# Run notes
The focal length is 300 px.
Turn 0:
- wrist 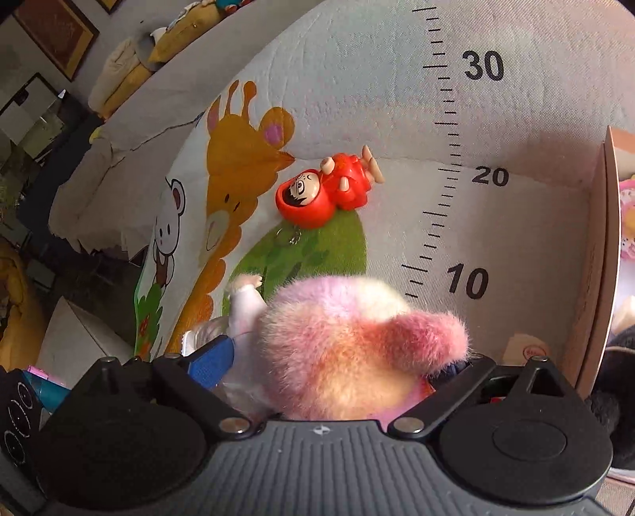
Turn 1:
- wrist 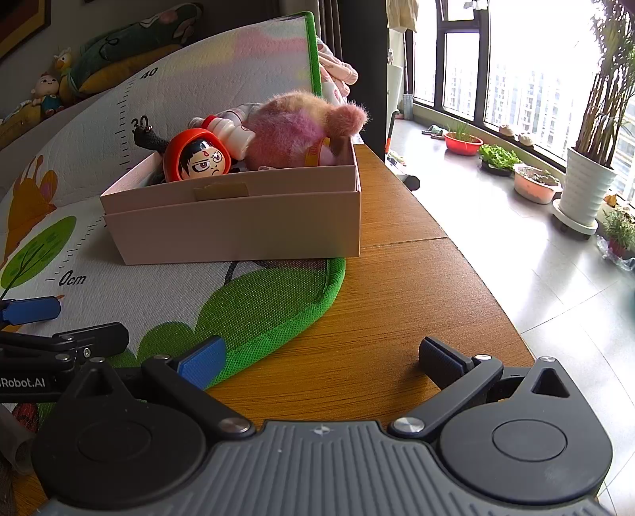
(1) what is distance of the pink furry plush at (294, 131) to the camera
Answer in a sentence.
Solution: It's 20.9 cm away.
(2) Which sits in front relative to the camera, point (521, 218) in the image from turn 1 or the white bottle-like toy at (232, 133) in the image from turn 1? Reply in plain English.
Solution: Closer: the white bottle-like toy at (232, 133) in the image from turn 1
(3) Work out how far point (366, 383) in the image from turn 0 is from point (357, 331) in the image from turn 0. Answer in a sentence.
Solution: My estimate is 1.9 cm.
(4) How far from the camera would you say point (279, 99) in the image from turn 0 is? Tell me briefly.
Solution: Maybe 28.2 cm.
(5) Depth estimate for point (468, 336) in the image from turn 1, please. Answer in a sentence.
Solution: The camera is 16.0 cm from point (468, 336) in the image from turn 1.
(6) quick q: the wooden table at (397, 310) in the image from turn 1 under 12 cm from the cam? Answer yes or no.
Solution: no
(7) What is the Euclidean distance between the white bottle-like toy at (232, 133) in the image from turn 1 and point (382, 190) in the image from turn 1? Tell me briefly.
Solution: ~17.0 cm
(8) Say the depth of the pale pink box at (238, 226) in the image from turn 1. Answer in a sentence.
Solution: It's roughly 19.5 cm from the lens.
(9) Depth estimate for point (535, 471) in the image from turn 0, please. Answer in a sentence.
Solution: Point (535, 471) in the image from turn 0 sits about 3.4 cm away.
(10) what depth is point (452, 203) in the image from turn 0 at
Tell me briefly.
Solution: About 21.6 cm from the camera.
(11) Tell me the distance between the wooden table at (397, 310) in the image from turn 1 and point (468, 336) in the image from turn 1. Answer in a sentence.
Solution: It's about 4.8 cm.
